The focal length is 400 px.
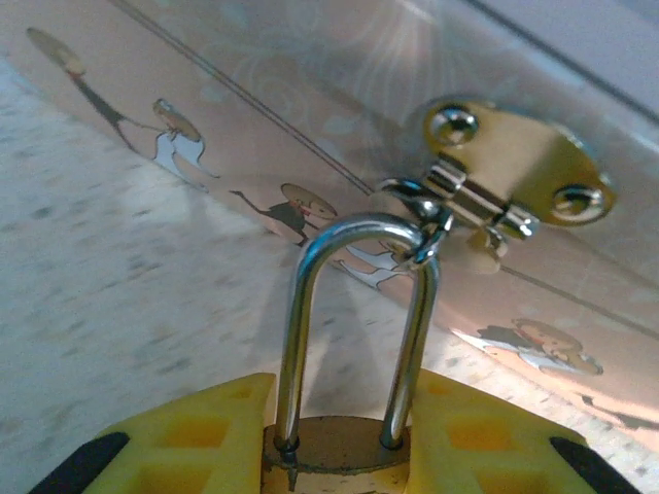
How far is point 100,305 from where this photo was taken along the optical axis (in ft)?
0.332

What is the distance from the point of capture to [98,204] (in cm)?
10.8

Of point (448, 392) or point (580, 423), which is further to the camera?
point (580, 423)

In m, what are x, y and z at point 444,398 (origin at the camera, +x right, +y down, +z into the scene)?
(0.022, 0.029, 0.075)

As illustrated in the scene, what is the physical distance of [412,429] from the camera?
6.6 cm

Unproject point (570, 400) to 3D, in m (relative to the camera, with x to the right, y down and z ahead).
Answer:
(0.071, 0.045, 0.116)

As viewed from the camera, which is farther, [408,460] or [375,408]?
[375,408]

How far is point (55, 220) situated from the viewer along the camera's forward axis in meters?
0.104

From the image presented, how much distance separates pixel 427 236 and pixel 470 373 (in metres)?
0.073

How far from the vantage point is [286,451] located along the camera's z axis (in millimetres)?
76

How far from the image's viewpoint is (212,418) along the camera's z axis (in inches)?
2.75

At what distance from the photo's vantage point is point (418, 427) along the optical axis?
0.215 feet

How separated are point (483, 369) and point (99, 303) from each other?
0.108 m

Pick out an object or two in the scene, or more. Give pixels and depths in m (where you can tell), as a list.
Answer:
- padlock (332, 453): 0.076 m
- tin (206, 113)

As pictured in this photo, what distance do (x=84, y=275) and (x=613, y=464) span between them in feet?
0.523

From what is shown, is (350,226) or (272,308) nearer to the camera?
(350,226)

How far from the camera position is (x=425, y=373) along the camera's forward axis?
86 millimetres

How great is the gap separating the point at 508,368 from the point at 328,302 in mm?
58
